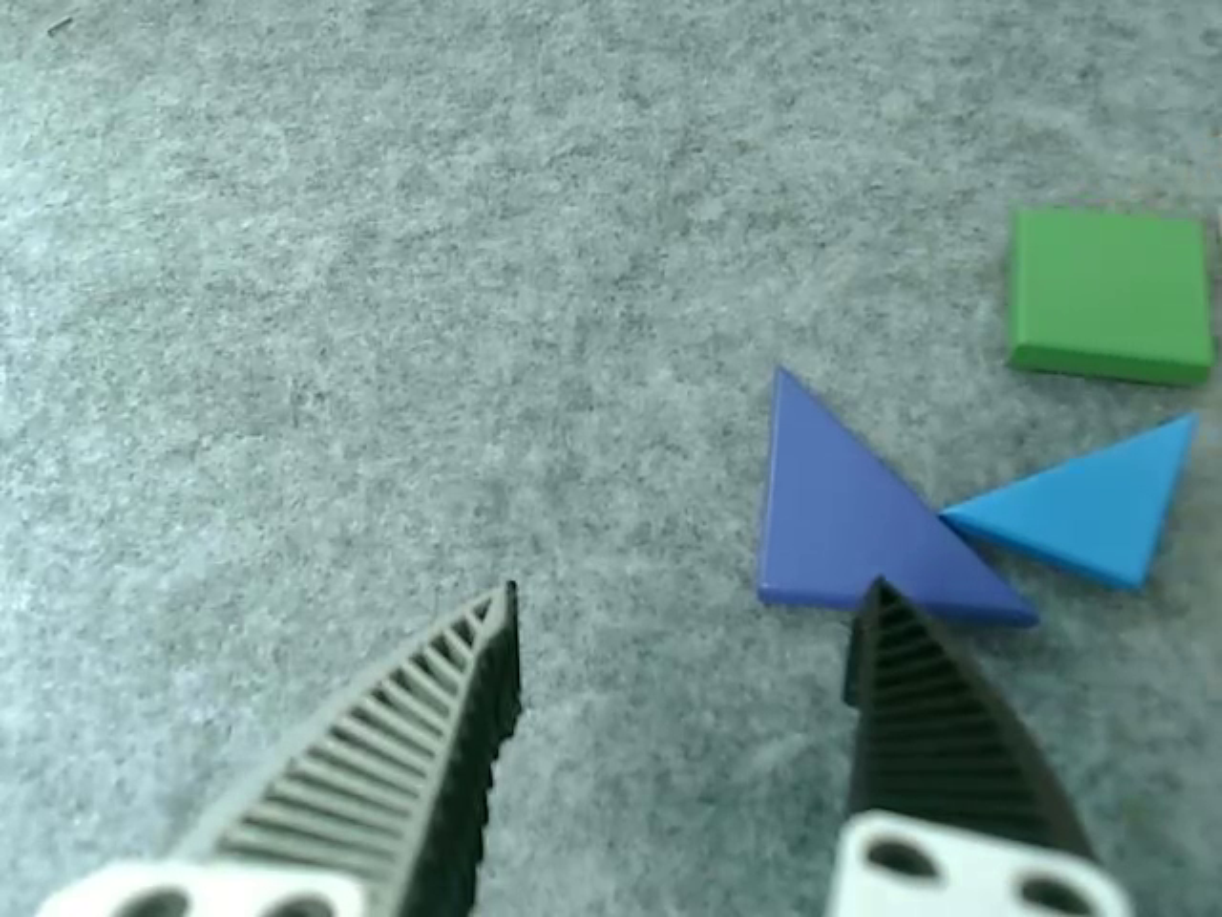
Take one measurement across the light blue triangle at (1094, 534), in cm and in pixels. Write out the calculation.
Real size ≈ 2.0 cm
Edges: (1066, 460), (1114, 585)
Size in pixels = √((1114 - 1066)² + (585 - 460)²) = 134 px
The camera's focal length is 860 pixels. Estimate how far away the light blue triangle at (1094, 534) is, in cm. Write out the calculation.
Depth = focal length × real size / size in pixels = 860 × 2.0 / 134 = 12.8 cm
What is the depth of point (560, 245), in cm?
18.0
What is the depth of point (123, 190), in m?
0.212
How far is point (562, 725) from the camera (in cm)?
14.8
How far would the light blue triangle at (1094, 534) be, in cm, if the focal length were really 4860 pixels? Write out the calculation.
Depth = focal length × real size / size in pixels = 4860 × 2.0 / 134 = 72.5 cm
